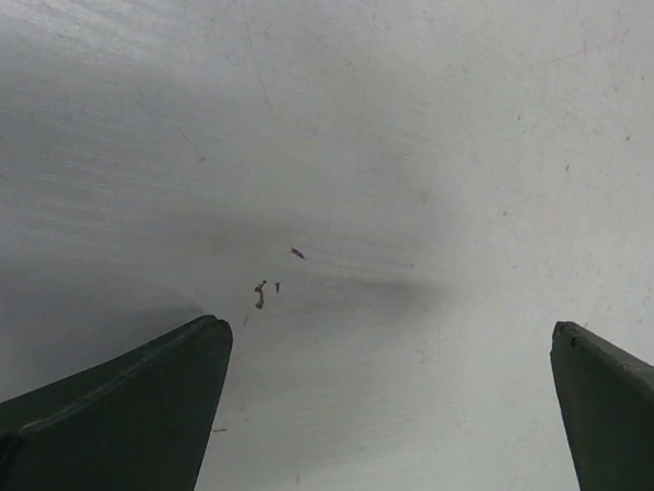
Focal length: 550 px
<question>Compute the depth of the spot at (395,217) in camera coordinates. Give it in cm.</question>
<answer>around 18.1 centimeters</answer>
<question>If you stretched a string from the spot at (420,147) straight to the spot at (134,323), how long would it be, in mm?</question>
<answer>around 99 millimeters</answer>
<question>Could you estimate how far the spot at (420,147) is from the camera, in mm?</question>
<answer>around 178 millimeters</answer>
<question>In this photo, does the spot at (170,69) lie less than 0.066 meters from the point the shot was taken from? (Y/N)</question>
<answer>N</answer>
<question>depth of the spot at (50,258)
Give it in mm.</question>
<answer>around 138 millimeters</answer>
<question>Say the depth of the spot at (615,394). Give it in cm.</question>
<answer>around 9.5 centimeters</answer>
